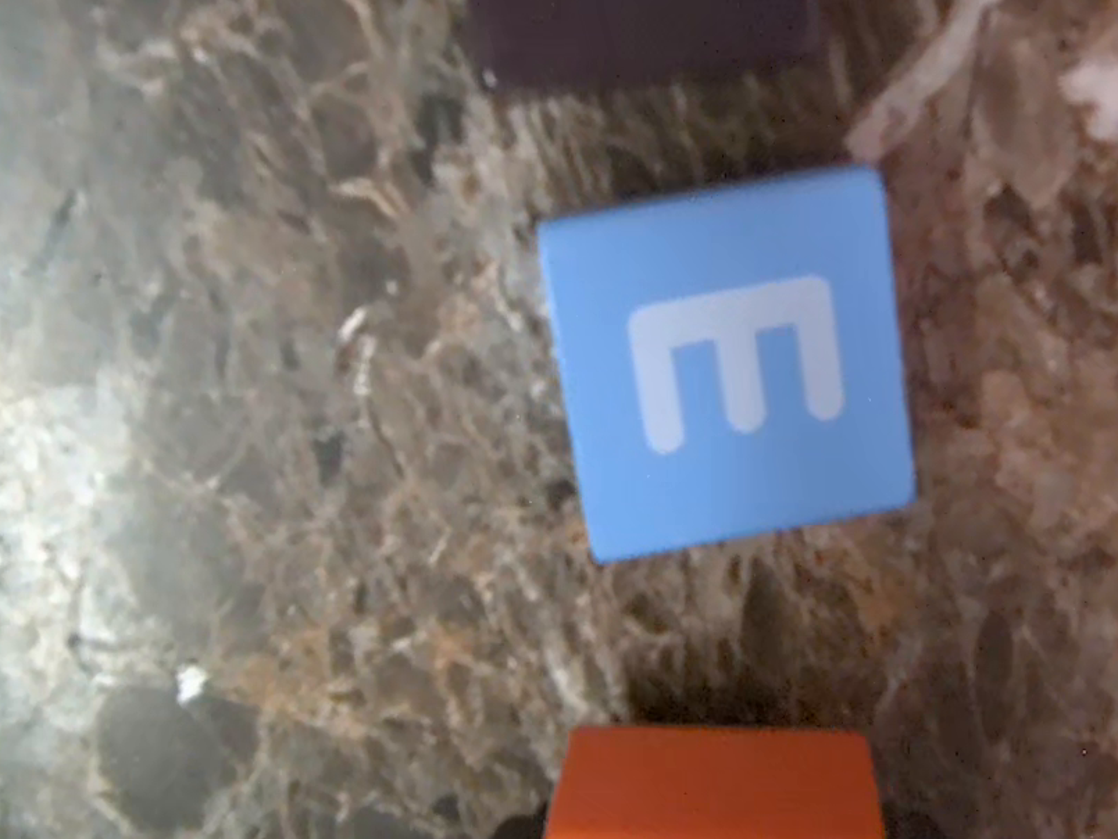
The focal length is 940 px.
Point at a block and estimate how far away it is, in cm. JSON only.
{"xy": [724, 299], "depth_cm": 8.2}
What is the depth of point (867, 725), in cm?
10.6
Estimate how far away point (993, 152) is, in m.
0.097
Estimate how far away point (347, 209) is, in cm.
9.3
